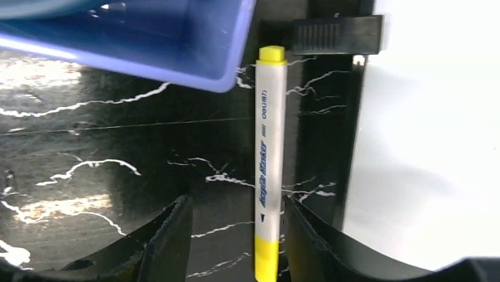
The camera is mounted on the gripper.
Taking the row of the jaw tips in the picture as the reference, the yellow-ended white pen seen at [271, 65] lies above it.
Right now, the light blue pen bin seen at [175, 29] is 7.8 cm from the gripper tips.
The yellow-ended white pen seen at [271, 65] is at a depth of 13.0 cm.
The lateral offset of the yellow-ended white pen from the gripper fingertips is 1.5 cm to the right.
